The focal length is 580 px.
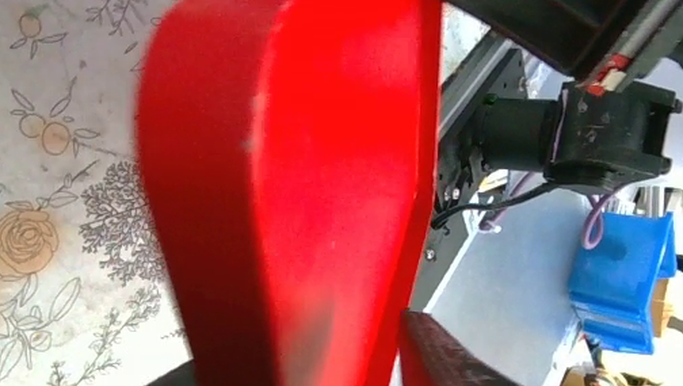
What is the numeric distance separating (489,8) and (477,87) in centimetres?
25.2

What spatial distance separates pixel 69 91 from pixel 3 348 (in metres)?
0.105

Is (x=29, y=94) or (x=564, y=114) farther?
(x=564, y=114)

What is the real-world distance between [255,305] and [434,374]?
0.133 feet

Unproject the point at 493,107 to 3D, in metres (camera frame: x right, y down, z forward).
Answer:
(0.133, -0.073, 0.514)

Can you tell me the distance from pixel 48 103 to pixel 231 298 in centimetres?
19.8

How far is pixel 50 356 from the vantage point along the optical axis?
23.8cm

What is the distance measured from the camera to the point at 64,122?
0.776 ft

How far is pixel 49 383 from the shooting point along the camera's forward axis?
0.238m

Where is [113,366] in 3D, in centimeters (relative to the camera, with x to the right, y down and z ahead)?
(-10.5, 8.0, 26.2)

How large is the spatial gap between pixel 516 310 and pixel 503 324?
0.043 m

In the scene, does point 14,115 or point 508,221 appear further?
point 508,221

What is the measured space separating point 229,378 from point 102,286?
8.01 inches

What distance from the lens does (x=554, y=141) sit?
1.539ft

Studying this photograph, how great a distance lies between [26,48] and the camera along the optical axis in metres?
0.223

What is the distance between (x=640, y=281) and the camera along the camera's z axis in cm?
79.5

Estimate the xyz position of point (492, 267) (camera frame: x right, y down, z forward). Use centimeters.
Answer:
(16.0, 7.9, 61.1)

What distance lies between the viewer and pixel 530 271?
70.9cm

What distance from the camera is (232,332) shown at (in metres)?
0.069

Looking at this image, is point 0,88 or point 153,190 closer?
point 153,190

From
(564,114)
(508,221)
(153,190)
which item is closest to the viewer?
(153,190)

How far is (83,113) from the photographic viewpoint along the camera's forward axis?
0.243 meters

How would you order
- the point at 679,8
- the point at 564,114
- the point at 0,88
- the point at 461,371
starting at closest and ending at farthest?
1. the point at 461,371
2. the point at 0,88
3. the point at 679,8
4. the point at 564,114
